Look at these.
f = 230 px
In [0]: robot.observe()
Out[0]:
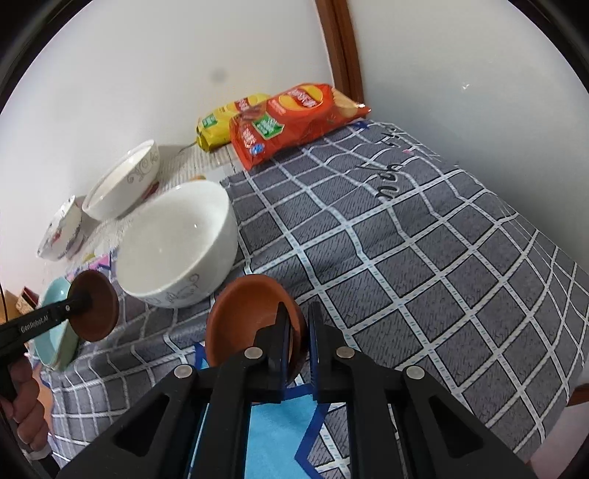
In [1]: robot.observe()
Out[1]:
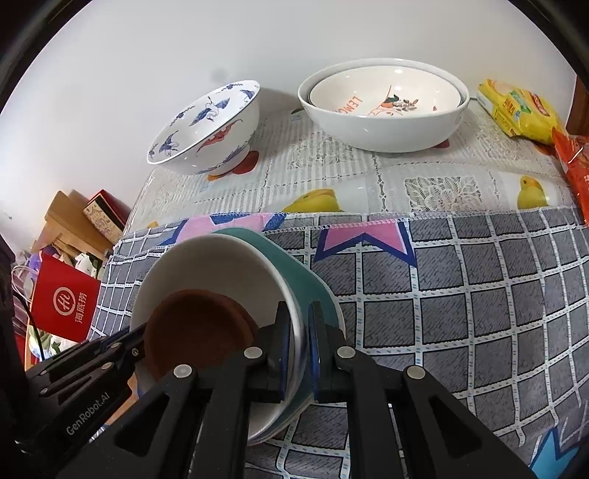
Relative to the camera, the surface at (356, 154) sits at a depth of 23 cm.
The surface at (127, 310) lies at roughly 20 cm from the camera.
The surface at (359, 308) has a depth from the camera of 16 cm.
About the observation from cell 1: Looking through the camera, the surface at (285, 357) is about 8 cm away.
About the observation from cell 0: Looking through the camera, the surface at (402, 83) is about 32 cm away.
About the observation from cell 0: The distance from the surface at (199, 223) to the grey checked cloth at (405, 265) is 19 cm.
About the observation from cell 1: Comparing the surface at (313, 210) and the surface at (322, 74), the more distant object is the surface at (322, 74).
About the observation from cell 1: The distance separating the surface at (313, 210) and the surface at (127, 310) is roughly 24 cm.
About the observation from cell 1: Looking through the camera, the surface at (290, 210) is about 21 cm away.
